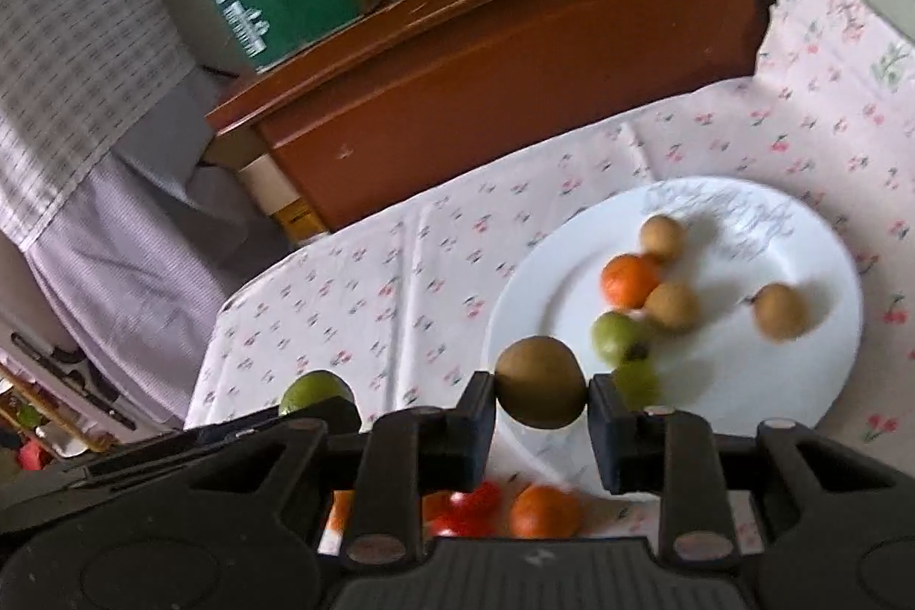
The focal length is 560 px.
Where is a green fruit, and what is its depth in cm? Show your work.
Position in the image: (618, 338)
Opposite edges: (592, 342), (646, 330)
Apparent size = sqrt((646 - 592)**2 + (342 - 330)**2) = 55 px
Real size ~ 2.8 cm
Distance = focal length * real size / apparent size = 560 * 2.8 / 55 = 28.5 cm
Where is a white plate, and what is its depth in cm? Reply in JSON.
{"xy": [750, 237], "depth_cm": 29.8}
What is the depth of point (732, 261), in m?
0.296
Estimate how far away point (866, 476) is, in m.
0.067
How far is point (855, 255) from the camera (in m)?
0.267
